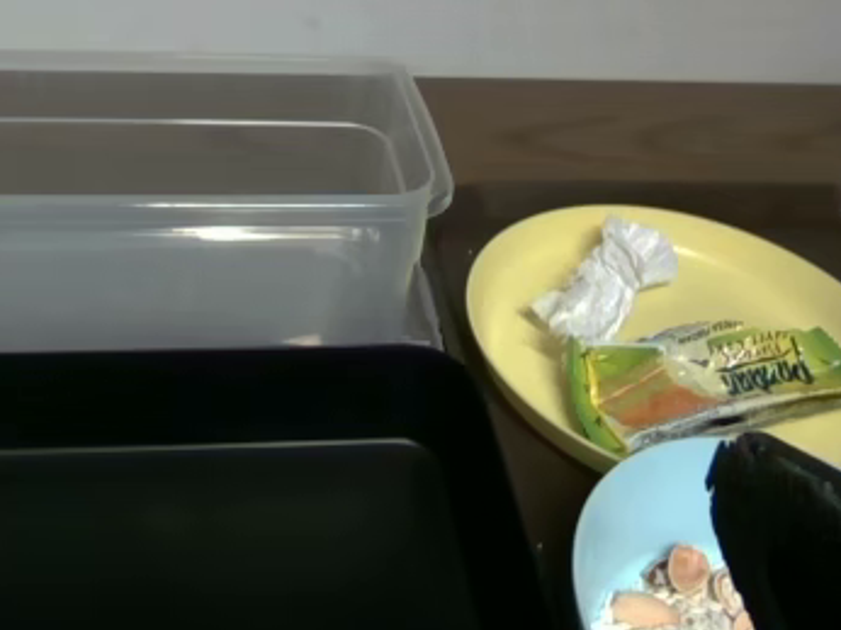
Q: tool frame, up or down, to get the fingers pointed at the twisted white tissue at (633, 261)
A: Down.
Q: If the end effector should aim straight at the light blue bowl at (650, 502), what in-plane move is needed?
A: Right: 4.1 in, down: 5.0 in.
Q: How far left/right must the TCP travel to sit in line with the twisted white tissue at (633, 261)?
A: Right: 5.6 in.
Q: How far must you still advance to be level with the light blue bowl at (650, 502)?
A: Roughly 4.5 in.
